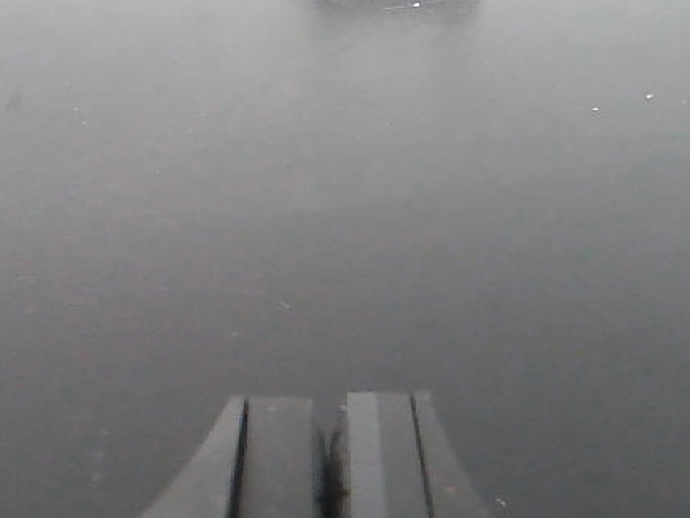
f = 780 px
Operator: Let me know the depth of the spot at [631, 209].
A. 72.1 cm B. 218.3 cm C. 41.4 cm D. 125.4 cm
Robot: C
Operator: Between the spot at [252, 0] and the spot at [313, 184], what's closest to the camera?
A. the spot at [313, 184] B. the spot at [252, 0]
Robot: A
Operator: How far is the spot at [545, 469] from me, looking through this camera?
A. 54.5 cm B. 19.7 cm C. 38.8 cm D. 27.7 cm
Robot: D
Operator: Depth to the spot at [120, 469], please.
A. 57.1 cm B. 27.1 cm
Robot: B
